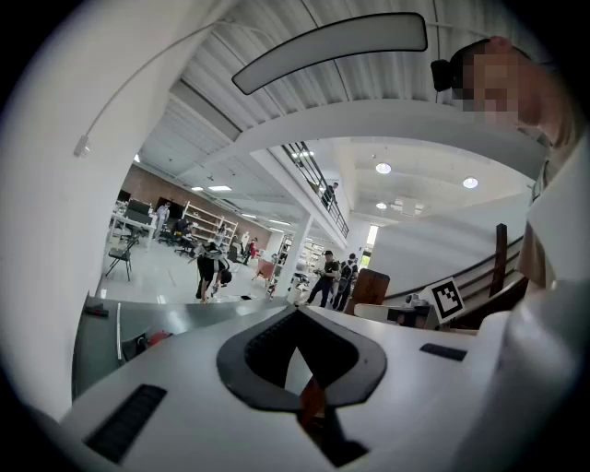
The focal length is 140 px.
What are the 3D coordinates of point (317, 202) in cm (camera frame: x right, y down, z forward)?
(64.0, -96.6, 373.7)

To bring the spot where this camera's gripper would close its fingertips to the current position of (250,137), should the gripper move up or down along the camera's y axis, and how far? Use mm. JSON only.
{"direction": "up", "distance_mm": 1374}

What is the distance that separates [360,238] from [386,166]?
176.00 inches

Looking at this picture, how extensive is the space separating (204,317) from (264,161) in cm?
248.9

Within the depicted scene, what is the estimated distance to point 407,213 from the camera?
555.8 centimetres

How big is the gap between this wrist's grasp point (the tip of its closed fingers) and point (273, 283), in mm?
4600

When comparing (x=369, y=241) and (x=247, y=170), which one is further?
(x=369, y=241)

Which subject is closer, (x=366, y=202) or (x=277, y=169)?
(x=277, y=169)

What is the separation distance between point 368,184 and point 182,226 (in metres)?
8.716

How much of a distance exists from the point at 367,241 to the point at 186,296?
820.6 centimetres

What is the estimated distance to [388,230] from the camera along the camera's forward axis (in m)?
1.894

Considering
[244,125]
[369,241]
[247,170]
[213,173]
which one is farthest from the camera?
[369,241]

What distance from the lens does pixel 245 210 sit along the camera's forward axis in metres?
6.406

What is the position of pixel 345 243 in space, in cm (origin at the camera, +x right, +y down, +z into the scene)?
(274.3, 35.0, 724.3)

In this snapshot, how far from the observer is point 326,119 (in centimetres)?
101.3

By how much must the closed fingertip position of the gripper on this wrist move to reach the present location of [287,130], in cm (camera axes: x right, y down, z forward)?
(-8.4, -119.7, 116.2)

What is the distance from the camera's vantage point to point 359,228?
7652 millimetres

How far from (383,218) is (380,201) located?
1.099 meters

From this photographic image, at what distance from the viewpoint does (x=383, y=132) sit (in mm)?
847

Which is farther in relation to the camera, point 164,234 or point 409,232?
point 164,234

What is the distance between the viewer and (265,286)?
4.963 metres

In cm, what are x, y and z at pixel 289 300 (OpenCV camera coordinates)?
(-11.2, 163.7, 339.3)

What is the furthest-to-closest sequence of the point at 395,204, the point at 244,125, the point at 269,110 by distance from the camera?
1. the point at 395,204
2. the point at 244,125
3. the point at 269,110

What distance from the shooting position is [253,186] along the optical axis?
3.899 metres

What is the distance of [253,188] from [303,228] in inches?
77.92

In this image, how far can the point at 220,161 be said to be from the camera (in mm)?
2822

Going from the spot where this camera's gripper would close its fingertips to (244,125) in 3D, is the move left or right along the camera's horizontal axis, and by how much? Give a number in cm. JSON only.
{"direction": "left", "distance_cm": 69.7}
